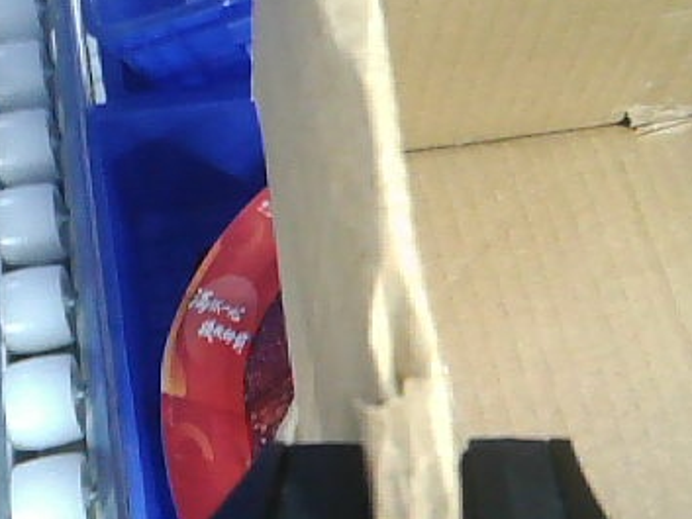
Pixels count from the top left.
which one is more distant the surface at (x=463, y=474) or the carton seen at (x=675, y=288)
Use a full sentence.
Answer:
As for the surface at (x=463, y=474) and the carton seen at (x=675, y=288), the farther away is the carton seen at (x=675, y=288).
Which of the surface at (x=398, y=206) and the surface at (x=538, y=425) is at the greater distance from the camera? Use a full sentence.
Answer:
Between the surface at (x=398, y=206) and the surface at (x=538, y=425), the one lying at greater depth is the surface at (x=538, y=425).
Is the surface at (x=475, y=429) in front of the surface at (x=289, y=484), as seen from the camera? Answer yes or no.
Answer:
No.
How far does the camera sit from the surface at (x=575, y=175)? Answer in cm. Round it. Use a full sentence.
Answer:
By my estimate, the surface at (x=575, y=175) is 34 cm from the camera.
